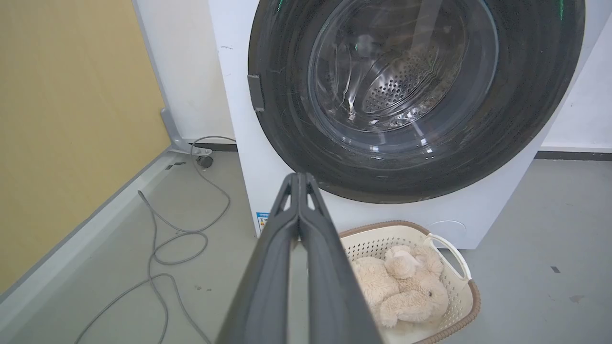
- which nearer the surface at (182, 284) or the drum perforations located at (397, 88): the drum perforations located at (397, 88)
- range the surface at (550, 153) to the drum perforations located at (397, 88): 106.5 cm
- the surface at (550, 153) camera distance: 98.8 cm
- nearer item, the surface at (86, 273) vs the surface at (408, 144): the surface at (408, 144)
- the surface at (357, 11) distance from lens: 36.5 cm
- farther of the surface at (340, 27) and the surface at (554, 186): the surface at (554, 186)
- distance between the surface at (357, 11) and the surface at (340, 27): 3.5 cm
